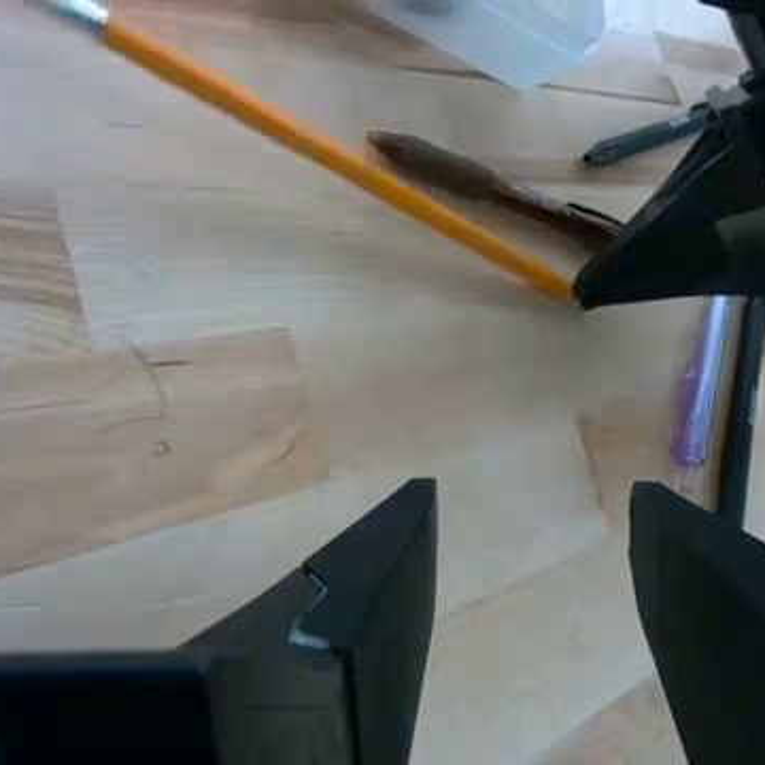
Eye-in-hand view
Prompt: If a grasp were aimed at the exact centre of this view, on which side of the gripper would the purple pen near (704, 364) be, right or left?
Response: right

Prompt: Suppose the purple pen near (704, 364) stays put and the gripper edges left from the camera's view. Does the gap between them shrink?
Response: no

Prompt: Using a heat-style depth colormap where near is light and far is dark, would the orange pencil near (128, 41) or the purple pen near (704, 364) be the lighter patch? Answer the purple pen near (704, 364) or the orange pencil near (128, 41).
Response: the orange pencil

